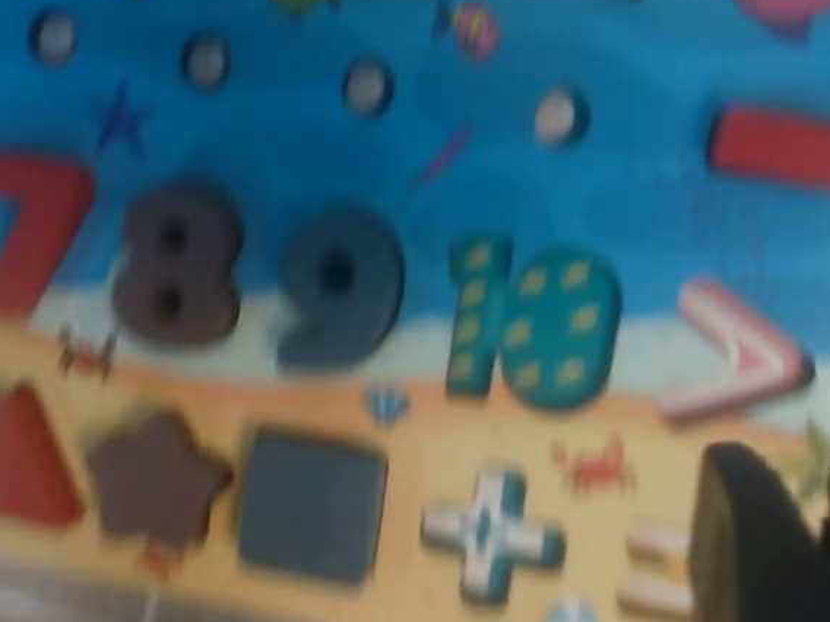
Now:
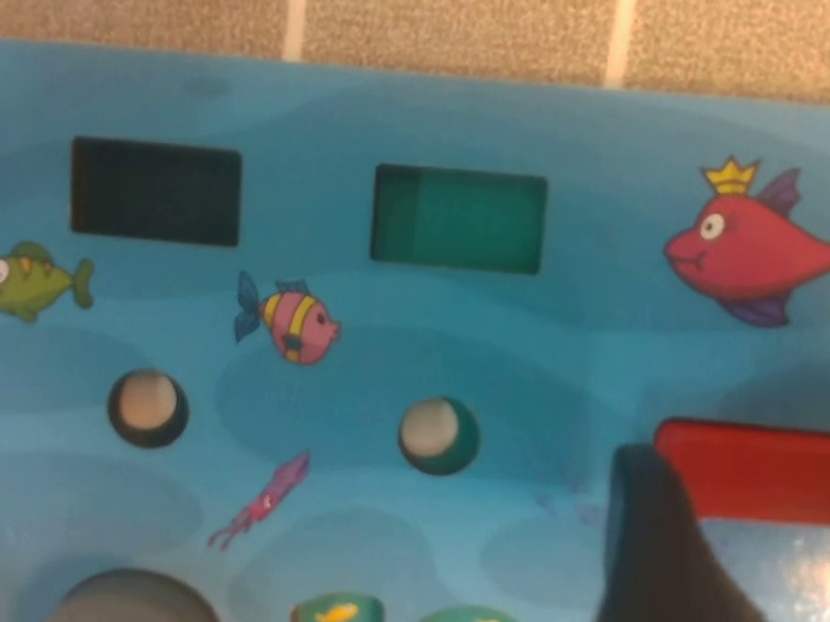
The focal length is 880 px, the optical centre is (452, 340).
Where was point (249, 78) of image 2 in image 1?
out of view
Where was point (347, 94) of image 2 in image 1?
out of view
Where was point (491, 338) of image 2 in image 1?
[606, 44]
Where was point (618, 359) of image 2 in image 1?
[692, 64]
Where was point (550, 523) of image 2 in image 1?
[634, 184]
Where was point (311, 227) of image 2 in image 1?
out of view
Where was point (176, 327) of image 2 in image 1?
[390, 31]
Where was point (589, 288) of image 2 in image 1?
[676, 12]
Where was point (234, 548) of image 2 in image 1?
[416, 191]
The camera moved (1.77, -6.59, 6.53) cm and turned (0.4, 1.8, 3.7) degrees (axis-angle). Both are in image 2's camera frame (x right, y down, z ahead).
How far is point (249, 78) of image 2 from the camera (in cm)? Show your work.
Same point in image 1: out of view, so can't triangulate
Depth by eye ≈ 13.2 cm
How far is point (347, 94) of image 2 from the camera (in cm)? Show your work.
Same point in image 1: out of view, so can't triangulate
Depth by eye ≈ 13.2 cm
